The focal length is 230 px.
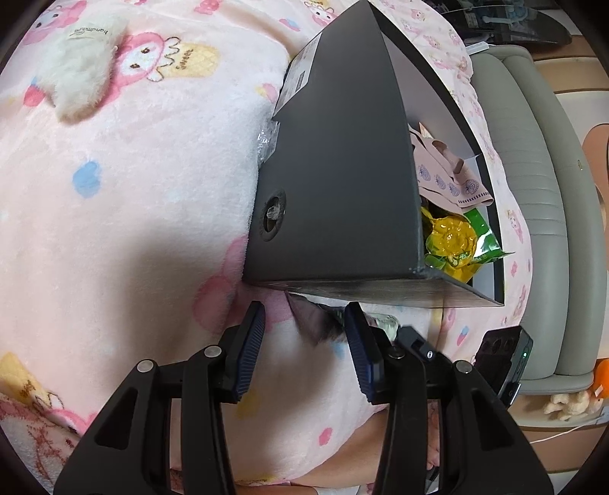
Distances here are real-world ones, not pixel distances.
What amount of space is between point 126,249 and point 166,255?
2.6 centimetres

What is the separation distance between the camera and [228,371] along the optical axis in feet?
0.221

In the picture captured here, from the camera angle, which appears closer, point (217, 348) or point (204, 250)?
point (217, 348)

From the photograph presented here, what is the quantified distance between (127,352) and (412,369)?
147 mm

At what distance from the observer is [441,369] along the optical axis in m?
0.063

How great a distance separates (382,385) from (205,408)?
54 mm

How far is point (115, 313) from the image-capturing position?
0.331 ft

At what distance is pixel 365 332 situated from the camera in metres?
0.089

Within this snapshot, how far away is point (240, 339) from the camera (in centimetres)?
8.2

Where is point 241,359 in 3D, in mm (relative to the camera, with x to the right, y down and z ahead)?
(-21, 39, 73)

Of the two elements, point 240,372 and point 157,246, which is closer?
point 240,372

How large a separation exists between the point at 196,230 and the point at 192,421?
109 millimetres

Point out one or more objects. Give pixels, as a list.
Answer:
- pink cartoon-print blanket (114, 190)
- fluffy white pouch (84, 65)
- grey padded sofa (533, 190)
- green-and-yellow snack packet (457, 240)
- dark grey box (343, 183)
- pink patterned cloth (453, 179)

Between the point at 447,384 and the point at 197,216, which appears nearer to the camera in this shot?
the point at 447,384

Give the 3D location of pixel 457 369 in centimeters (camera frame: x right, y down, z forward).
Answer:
(5.4, 4.2, 6.0)

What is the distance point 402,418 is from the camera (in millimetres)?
45

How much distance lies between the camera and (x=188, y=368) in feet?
0.210

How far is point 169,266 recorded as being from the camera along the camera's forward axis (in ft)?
0.396
